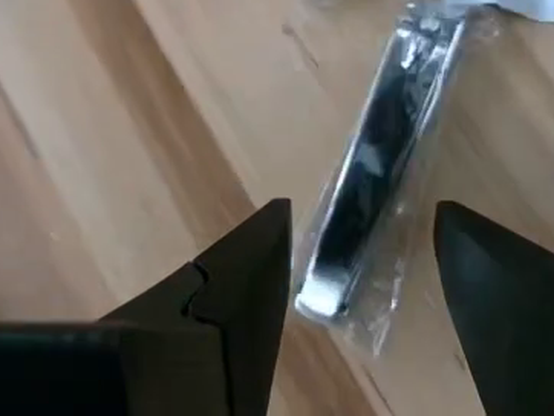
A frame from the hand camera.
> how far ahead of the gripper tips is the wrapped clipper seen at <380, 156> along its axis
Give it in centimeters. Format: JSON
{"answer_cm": 1.0}
